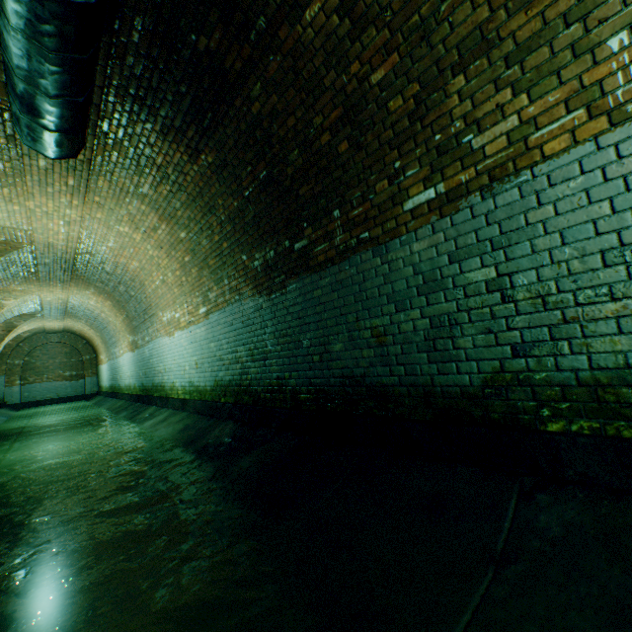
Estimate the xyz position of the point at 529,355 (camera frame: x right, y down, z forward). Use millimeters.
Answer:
(1376, 251, 2033)

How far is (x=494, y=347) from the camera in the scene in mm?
2195

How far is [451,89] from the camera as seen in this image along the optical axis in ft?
7.59

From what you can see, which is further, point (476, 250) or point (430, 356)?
point (430, 356)

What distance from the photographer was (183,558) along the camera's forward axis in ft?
7.47

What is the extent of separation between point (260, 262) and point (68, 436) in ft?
25.2

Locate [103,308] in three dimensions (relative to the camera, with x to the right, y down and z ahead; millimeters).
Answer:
(-8844, -308, 13133)

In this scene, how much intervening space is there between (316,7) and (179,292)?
602 cm

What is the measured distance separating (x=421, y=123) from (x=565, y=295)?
1.68 metres

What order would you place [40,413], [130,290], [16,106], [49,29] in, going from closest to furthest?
[49,29] < [16,106] < [130,290] < [40,413]

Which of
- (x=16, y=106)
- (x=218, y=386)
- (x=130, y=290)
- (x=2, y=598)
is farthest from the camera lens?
(x=130, y=290)

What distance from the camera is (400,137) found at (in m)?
2.68

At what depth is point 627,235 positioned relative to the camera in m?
1.68

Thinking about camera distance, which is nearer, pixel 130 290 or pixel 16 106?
pixel 16 106

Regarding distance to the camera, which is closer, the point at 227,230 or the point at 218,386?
the point at 227,230

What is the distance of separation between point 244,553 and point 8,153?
20.6 feet

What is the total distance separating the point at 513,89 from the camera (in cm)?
204

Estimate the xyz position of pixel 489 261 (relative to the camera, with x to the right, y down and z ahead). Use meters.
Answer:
(1.21, -0.38, 2.21)

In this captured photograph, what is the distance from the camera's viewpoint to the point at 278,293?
4.25 meters

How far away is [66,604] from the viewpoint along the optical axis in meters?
1.93

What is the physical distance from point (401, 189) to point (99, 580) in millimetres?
3671

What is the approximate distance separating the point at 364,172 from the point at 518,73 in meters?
1.30

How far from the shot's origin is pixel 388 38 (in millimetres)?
2484
